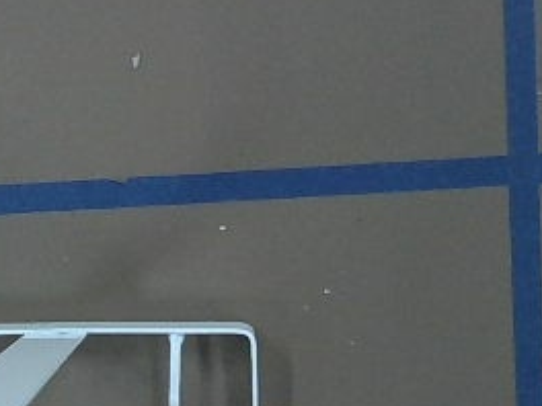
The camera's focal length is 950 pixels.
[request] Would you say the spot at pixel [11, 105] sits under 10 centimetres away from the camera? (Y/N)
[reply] N
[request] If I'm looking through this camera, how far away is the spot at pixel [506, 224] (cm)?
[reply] 32.4 centimetres
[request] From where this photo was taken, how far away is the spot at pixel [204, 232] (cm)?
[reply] 32.2 centimetres
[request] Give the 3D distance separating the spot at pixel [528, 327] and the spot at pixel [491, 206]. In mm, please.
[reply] 43 millimetres
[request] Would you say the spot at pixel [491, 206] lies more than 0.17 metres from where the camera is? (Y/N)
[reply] Y
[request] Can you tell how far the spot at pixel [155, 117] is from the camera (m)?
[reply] 0.321 metres
